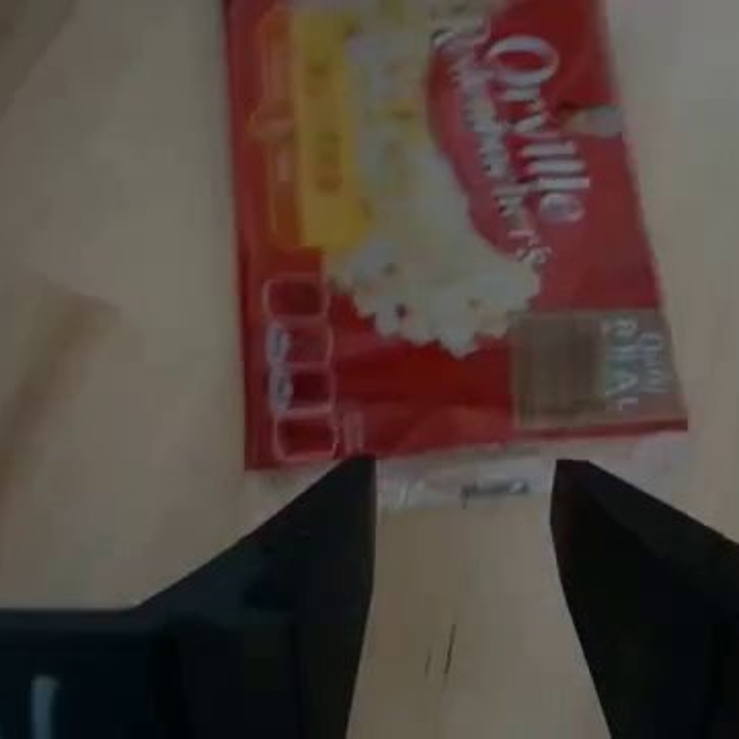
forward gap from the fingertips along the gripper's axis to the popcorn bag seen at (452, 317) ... 5.1 centimeters
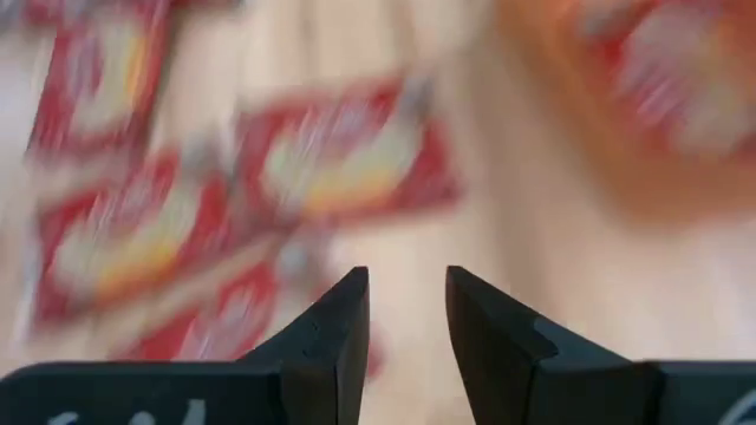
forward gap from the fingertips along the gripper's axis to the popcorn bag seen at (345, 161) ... 18.6 centimeters
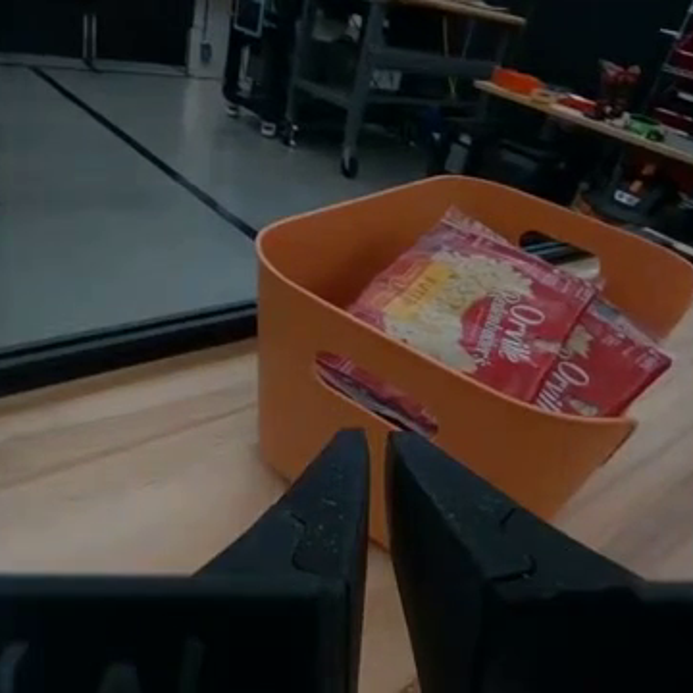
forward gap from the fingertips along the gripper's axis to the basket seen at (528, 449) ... 10.8 centimeters
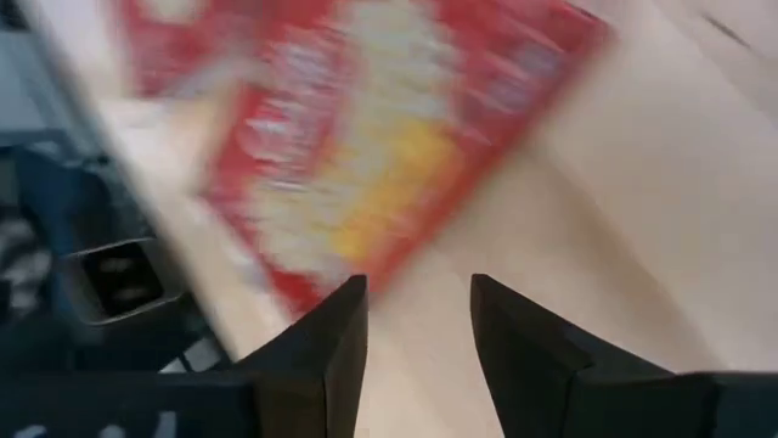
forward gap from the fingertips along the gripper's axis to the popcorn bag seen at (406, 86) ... 3.7 centimeters
